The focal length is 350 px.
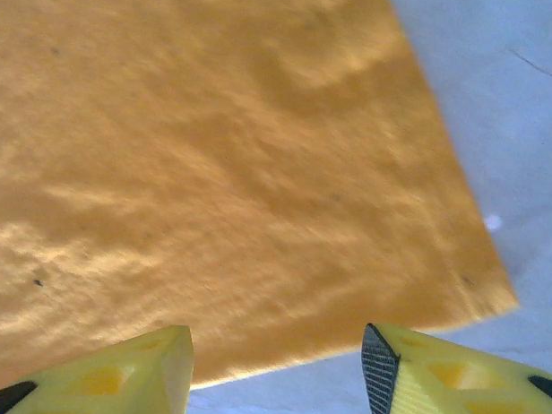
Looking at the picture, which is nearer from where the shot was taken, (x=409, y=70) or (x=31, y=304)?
(x=409, y=70)

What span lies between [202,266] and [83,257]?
0.233 feet

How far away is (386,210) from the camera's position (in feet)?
0.51

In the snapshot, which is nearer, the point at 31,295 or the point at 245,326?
the point at 245,326

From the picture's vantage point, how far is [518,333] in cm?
16.5

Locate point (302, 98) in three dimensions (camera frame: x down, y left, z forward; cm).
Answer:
(-4.5, -1.1, 14.7)

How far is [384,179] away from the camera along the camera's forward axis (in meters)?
0.15

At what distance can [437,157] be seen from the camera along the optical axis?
0.14 metres

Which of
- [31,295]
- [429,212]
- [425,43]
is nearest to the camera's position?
[425,43]

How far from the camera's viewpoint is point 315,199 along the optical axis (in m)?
0.16

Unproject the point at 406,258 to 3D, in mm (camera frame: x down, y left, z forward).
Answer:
(24, -60, 162)

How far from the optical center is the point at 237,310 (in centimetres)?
18.9

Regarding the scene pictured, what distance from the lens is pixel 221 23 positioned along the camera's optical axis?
143 mm

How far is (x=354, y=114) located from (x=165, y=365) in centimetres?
11.6

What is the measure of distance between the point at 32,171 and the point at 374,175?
17.4cm

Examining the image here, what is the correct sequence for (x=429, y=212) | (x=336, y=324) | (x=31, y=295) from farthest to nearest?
(x=31, y=295)
(x=336, y=324)
(x=429, y=212)

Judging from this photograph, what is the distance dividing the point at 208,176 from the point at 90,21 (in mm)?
84

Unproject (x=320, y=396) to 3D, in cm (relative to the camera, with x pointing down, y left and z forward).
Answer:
(10.8, -2.5, 19.9)

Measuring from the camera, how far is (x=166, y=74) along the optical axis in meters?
0.15

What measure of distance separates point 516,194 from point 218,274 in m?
0.14

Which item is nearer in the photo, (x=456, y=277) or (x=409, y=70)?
(x=409, y=70)

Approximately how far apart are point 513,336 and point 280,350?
114mm

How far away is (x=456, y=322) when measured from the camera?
6.62 inches
